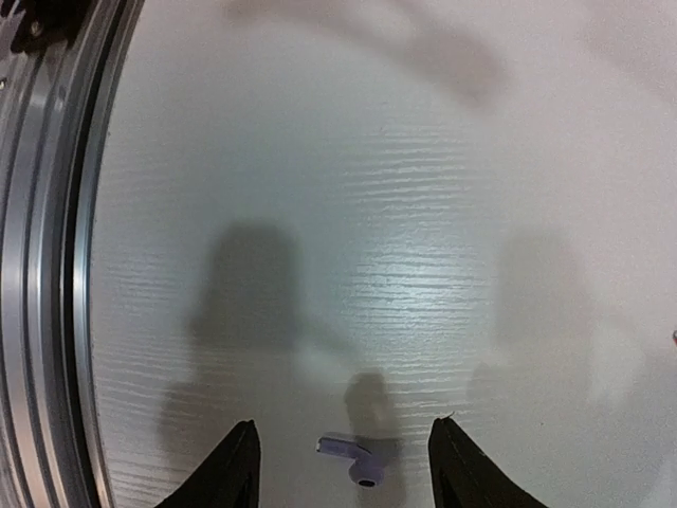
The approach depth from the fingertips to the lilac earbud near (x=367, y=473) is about 3 cm.
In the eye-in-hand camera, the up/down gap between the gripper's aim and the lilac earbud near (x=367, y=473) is 7 cm down.
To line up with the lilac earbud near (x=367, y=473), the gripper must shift right.
